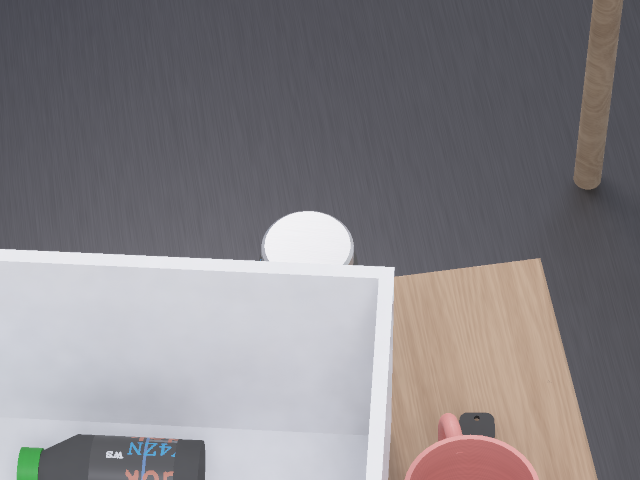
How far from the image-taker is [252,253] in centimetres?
248.2

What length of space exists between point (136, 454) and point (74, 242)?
1.002 meters

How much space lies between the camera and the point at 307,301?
1.465 m

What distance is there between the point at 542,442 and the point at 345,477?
12.8cm

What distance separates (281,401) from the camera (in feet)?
5.087

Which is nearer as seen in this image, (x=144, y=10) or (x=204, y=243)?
(x=204, y=243)

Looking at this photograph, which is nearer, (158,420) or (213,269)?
(213,269)

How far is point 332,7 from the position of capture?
8.814ft

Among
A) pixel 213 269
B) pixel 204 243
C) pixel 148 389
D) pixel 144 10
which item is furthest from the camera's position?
pixel 144 10

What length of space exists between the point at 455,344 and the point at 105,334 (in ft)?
0.812

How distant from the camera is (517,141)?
2568 millimetres

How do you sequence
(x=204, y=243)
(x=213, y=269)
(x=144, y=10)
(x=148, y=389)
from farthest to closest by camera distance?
(x=144, y=10)
(x=204, y=243)
(x=148, y=389)
(x=213, y=269)

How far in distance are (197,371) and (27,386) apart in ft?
0.366

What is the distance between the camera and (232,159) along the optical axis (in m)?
2.557

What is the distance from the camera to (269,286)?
1.455m

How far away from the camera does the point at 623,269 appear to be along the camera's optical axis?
2.465 metres

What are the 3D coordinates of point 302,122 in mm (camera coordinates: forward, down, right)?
(2587, -123, -18)

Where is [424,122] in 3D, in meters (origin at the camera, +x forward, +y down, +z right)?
(2.585, -0.123, 0.109)

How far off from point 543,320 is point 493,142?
949mm

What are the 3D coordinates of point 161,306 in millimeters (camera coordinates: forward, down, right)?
(1479, 40, -95)

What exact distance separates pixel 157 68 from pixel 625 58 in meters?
0.498

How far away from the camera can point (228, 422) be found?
1.573 m
